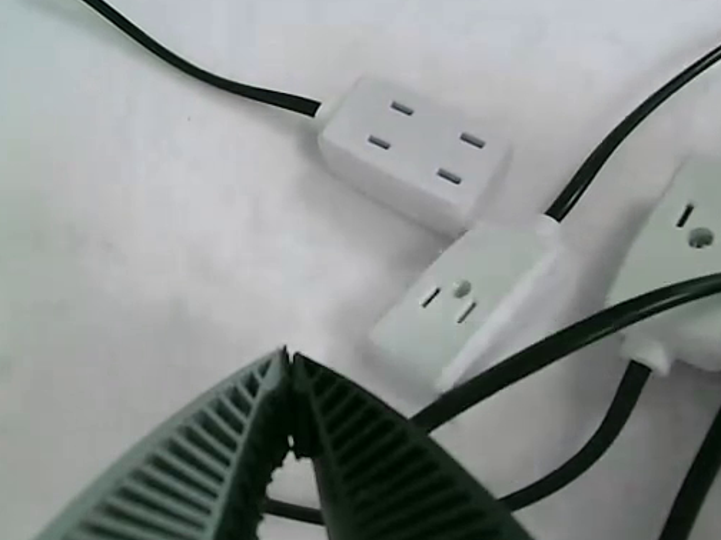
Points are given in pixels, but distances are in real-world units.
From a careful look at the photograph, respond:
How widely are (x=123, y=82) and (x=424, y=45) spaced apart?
86 millimetres

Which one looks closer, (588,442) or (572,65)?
(588,442)

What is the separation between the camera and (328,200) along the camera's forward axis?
0.559 feet

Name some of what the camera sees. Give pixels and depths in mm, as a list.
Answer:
- four-slot outlet (412, 152): 155 mm

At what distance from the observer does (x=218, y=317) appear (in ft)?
0.541

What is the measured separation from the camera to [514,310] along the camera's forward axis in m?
0.144

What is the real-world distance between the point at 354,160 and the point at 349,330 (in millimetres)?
42

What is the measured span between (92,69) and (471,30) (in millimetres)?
109

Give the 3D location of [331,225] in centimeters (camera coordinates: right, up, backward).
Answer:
(-0.8, 1.2, -16.9)

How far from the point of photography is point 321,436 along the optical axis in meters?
0.107

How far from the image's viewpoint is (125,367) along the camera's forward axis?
6.44 inches

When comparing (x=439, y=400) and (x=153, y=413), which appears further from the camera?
(x=153, y=413)

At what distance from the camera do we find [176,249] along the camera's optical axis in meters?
0.170

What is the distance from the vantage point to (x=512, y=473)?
15.4 centimetres

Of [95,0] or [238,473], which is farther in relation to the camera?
[95,0]

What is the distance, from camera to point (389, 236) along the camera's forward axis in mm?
167

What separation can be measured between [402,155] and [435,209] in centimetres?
1.5

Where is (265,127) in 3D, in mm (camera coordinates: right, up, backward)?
(-26, 39, -176)
